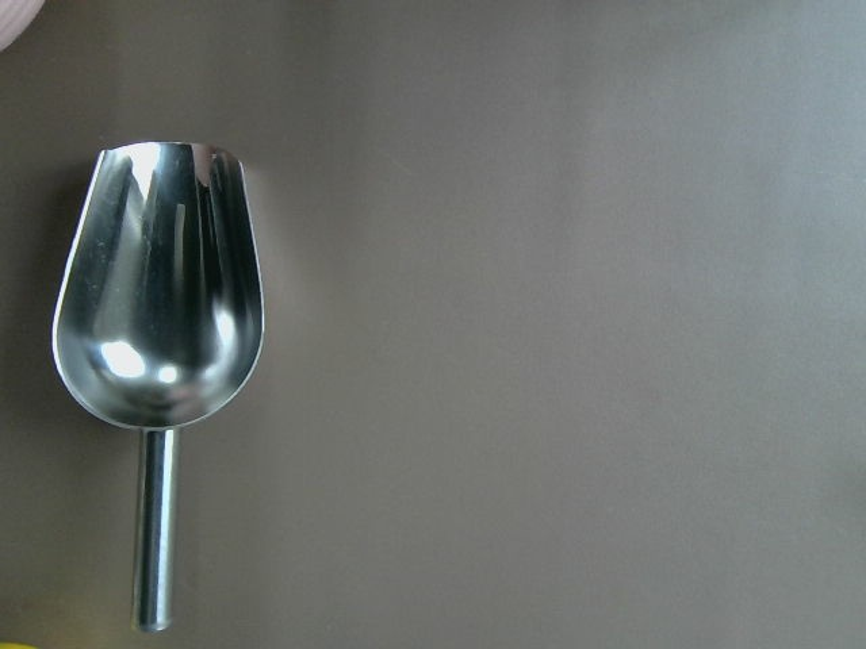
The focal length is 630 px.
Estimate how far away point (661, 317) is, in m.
0.371
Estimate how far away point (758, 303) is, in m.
0.378
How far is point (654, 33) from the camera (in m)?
0.359
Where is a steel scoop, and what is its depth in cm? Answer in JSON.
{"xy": [160, 317], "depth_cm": 32.4}
